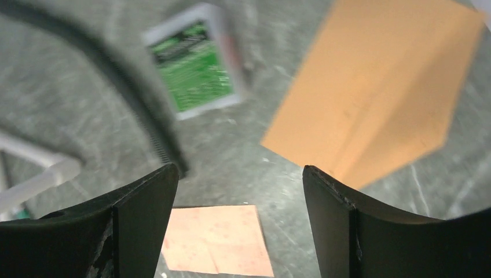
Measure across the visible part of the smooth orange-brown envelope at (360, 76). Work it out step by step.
Real size ≈ 16.1 cm
Opposite edges: (308, 54), (451, 115)
Size in pixels = √((451 − 308)² + (115 − 54)²) = 155 px
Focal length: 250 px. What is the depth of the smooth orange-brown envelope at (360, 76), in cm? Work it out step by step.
Depth = focal length × real size ÷ size in pixels = 250 × 16.1 ÷ 155 = 26.0 cm
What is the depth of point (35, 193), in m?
0.371
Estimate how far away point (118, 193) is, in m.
0.099
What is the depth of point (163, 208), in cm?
12.5
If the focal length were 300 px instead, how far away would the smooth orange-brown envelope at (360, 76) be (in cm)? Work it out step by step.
Depth = focal length × real size ÷ size in pixels = 300 × 16.1 ÷ 155 = 31.2 cm
